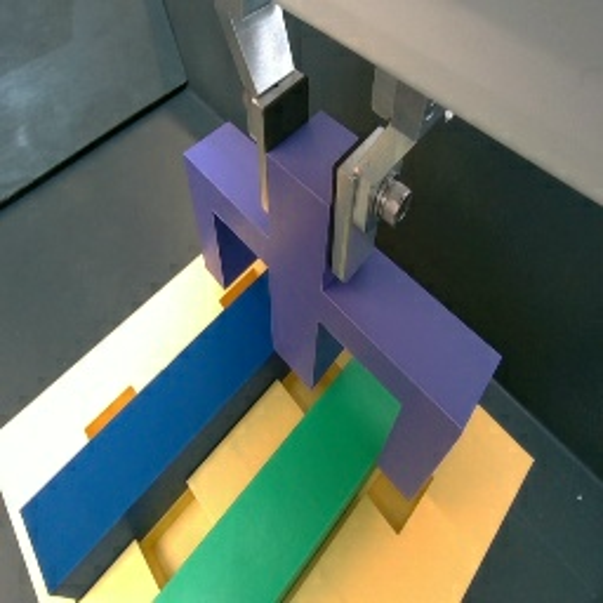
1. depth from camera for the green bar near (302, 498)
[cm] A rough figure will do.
18
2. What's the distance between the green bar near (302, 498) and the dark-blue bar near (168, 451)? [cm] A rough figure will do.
7
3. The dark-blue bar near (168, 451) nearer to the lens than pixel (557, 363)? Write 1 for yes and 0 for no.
1
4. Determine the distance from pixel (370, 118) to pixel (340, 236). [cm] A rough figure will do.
19
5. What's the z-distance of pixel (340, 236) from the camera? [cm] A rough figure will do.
13
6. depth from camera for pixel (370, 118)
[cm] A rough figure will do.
29
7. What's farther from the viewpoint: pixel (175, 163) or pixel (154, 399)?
pixel (175, 163)
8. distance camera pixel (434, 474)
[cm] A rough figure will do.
21
